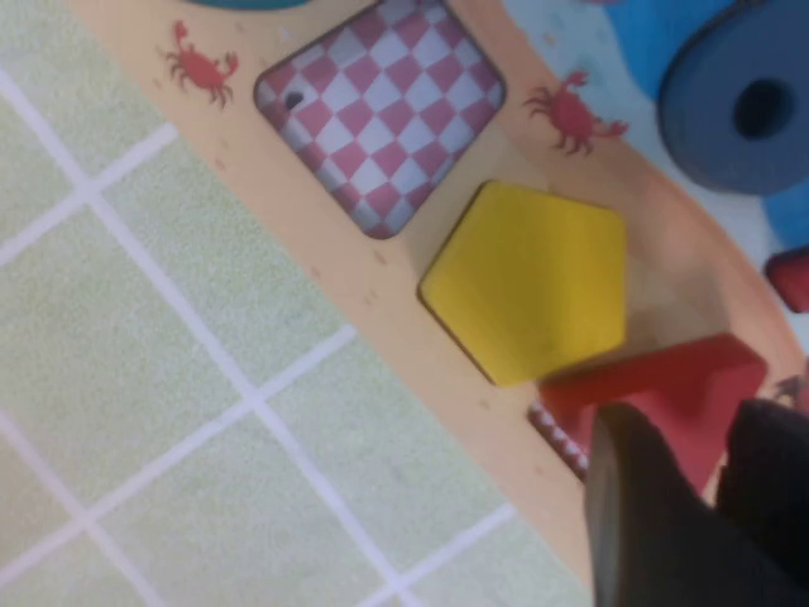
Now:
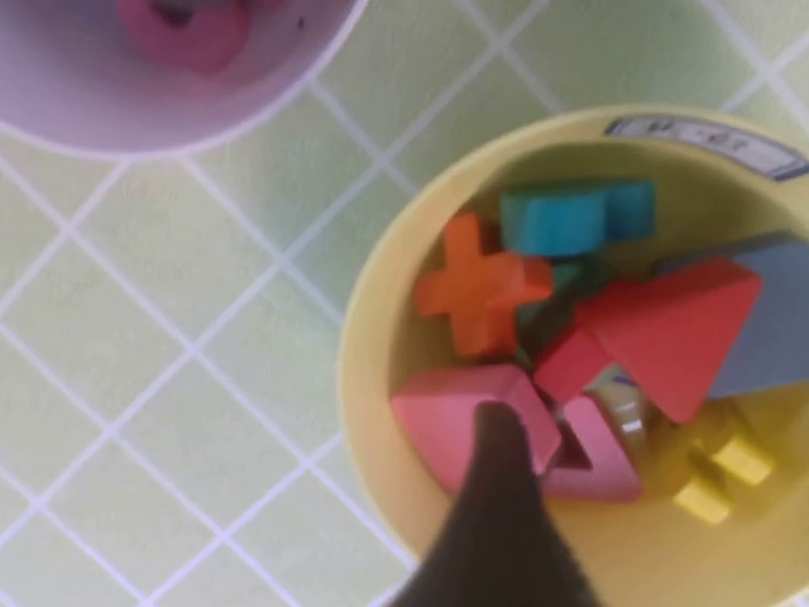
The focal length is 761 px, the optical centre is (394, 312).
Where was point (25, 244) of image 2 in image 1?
out of view
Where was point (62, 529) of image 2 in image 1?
out of view
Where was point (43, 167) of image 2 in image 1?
out of view
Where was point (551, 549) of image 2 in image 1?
on the gripper
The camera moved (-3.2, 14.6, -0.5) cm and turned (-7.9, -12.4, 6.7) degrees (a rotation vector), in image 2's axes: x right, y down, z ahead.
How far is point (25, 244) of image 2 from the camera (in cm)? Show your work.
Same point in image 1: out of view, so can't triangulate
Depth ≈ 21.6 cm
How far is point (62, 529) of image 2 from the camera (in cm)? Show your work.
Same point in image 1: out of view, so can't triangulate
Depth ≈ 24.3 cm
